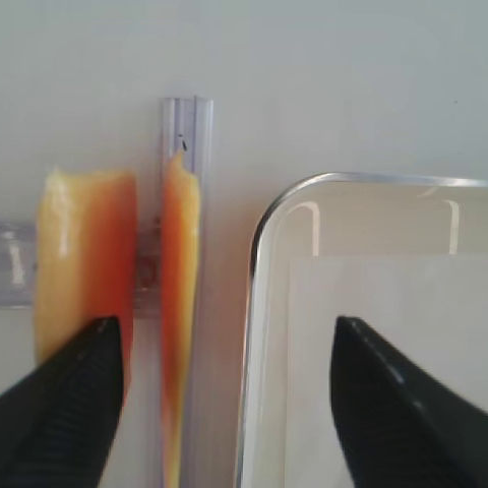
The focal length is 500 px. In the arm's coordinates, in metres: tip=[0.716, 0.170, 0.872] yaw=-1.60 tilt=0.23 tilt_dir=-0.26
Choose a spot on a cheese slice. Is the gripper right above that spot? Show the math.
Cheese slice: at (182, 200)
Where the gripper would land: (213, 260)
Error right in the picture ≈ -0.010 m
Error up in the picture ≈ 0.035 m
Picture right, in the arm's axes = (cos(yaw), sin(yaw)) = (cos(-1.60), sin(-1.60)) = (-0.029, -1.000)
Picture up, in the arm's axes = (-sin(yaw), cos(yaw)) = (1.000, -0.029)
Move = error right × picture right + error up × picture up = -0.010 × (-0.029, -1.000) + 0.035 × (1.000, -0.029) = (0.035, 0.009) m
Goal = tip + move = (0.716, 0.170) + (0.035, 0.009) = (0.751, 0.179) m
Distance to move = √(0.035² + 0.009²) = 0.036 m
Lined up (within 0.02 m)? 0.036 ≥ 0.02, so no
